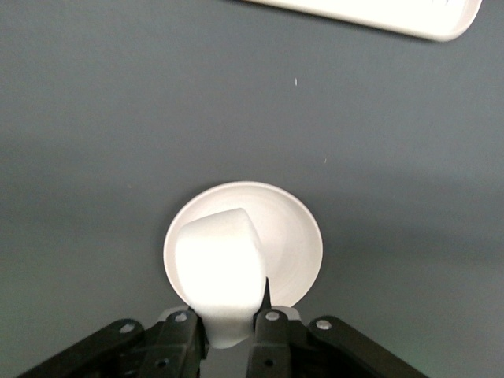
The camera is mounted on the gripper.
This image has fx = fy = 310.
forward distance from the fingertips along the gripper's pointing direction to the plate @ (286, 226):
229 mm
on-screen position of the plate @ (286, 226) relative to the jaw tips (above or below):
above
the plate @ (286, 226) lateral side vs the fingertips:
right
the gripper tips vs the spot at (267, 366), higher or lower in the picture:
higher
